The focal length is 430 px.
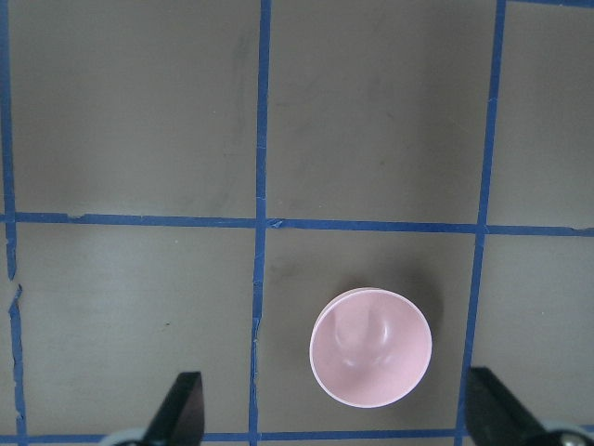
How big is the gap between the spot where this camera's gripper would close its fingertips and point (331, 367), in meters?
0.296

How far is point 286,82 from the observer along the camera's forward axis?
1.383 ft

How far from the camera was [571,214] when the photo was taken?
0.466 metres

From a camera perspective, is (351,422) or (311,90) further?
(351,422)

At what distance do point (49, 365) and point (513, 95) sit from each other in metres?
0.553

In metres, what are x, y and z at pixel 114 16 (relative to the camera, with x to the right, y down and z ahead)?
(-0.171, -0.194, 0.400)

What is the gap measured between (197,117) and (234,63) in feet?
0.206

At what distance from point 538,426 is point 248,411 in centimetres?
40.4

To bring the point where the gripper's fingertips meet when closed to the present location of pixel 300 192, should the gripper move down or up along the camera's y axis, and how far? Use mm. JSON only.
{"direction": "up", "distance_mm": 90}

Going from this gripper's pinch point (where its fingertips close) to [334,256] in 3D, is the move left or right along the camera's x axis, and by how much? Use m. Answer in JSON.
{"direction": "right", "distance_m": 0.026}

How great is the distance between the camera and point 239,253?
0.443 m

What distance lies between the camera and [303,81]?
423mm

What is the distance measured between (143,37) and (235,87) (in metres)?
0.096

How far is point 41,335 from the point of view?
0.437 m

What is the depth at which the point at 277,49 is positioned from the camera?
16.40 inches

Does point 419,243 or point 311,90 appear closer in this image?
point 311,90

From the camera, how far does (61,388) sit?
1.468ft

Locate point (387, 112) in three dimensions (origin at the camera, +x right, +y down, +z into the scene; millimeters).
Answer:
(90, -112, 434)

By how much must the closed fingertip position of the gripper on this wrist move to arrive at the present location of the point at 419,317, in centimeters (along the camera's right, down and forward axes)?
(10.5, 3.1, 25.3)

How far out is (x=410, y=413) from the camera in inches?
19.18

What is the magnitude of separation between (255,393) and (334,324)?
0.375 feet

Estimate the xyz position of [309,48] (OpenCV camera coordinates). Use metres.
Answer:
(0.011, -0.171, 0.419)

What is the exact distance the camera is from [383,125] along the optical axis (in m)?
0.436

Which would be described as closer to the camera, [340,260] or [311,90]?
[311,90]

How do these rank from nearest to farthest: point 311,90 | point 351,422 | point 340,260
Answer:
point 311,90 < point 340,260 < point 351,422

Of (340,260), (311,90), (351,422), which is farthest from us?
(351,422)

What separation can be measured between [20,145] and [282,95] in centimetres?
25.5
